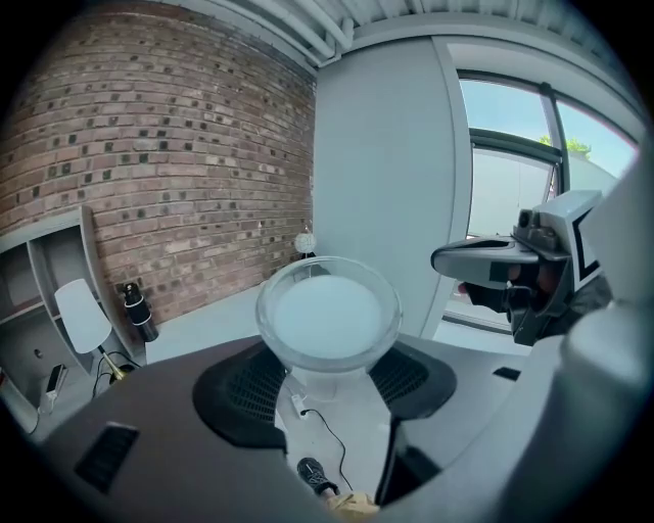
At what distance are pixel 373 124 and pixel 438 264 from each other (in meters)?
1.203

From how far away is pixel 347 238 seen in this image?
1.156 meters

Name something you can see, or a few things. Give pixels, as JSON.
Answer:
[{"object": "cup", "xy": [328, 323]}]

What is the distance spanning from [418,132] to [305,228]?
1066 millimetres

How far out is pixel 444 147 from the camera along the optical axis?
2.149 ft

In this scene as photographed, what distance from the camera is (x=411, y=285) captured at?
0.959 meters

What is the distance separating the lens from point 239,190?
73.6cm

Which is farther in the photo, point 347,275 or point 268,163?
point 268,163

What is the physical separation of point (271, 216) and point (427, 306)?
3.998 feet

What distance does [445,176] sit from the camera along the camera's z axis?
703mm

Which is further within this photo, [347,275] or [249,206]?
[249,206]

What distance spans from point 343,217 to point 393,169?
0.485m

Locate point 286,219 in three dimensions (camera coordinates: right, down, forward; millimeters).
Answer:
(-280, -294, 1062)

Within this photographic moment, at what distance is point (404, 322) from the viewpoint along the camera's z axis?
1.030m

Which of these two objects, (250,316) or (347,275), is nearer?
(347,275)

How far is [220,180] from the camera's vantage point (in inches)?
25.01

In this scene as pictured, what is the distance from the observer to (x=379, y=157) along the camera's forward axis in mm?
886

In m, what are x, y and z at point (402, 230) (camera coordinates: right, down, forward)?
(0.492, -0.193, 0.925)
